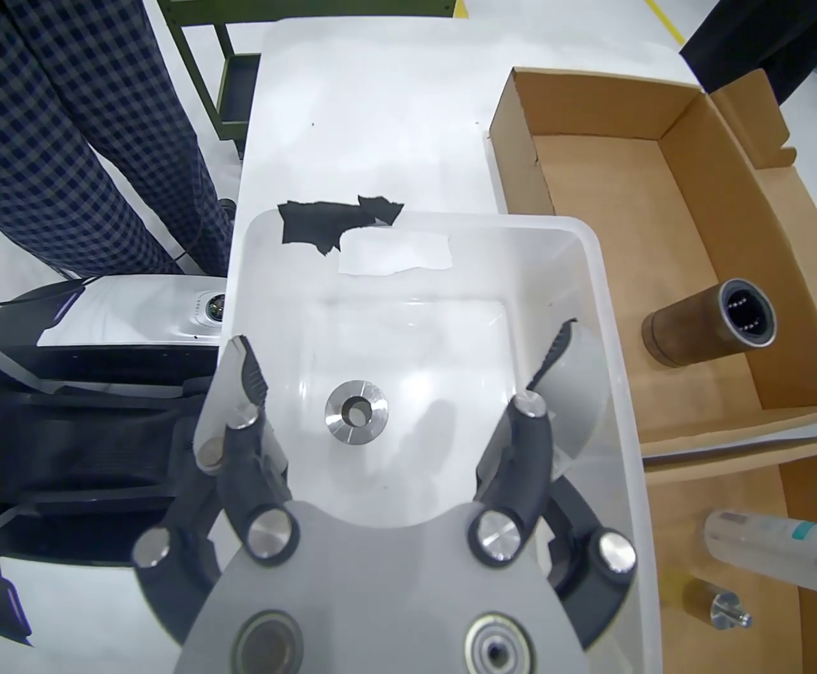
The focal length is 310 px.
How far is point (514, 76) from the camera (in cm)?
25.6
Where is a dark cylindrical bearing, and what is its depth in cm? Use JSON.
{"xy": [707, 332], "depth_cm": 19.7}
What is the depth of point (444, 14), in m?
0.643
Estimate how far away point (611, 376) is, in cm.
14.4
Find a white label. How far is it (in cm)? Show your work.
Position in the image: (396, 251)
Opposite edges: (341, 251), (450, 251)
Size in the image = 450 - 341 = 109 px
Actual size ≈ 7.0 cm
Depth = focal length · actual size / size in the image = 310 · 7.0 / 109 = 19.9 cm
